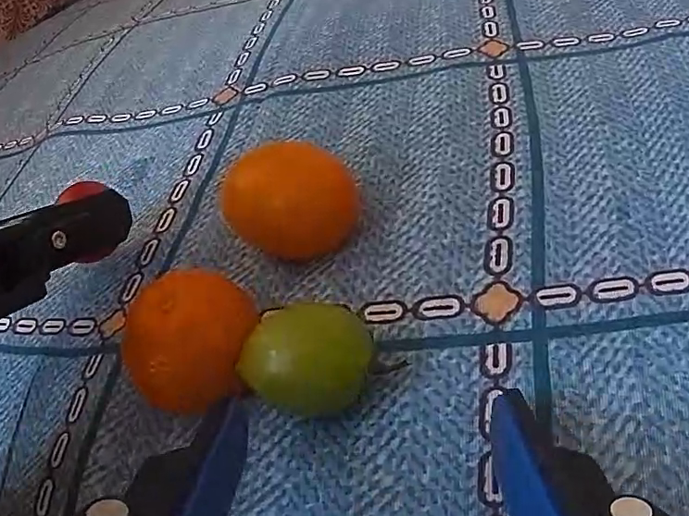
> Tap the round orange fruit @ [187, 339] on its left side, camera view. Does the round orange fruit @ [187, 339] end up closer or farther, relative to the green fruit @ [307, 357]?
Closer
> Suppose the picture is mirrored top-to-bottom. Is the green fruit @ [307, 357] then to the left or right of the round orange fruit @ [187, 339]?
Right
